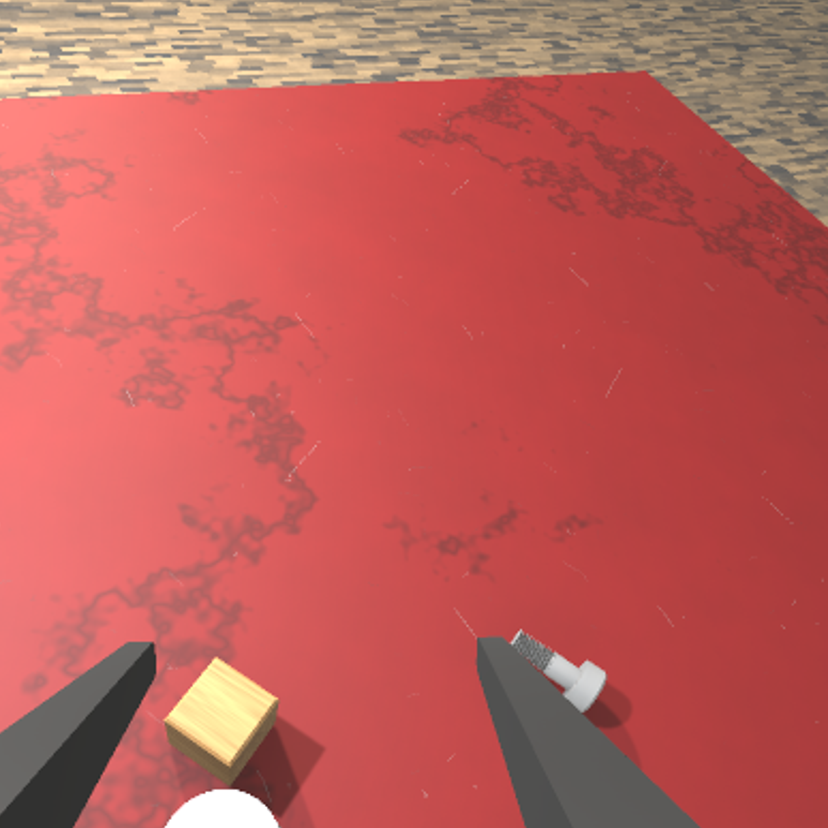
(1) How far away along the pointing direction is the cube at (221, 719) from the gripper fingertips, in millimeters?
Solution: 124 mm
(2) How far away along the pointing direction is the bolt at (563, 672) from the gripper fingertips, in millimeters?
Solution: 176 mm
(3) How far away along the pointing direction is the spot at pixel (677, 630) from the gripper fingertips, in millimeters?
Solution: 220 mm
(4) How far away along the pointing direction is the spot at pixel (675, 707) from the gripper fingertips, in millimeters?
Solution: 188 mm
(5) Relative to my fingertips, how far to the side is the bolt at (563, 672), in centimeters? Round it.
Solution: 10 cm right
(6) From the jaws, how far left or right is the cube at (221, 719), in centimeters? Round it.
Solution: 5 cm left
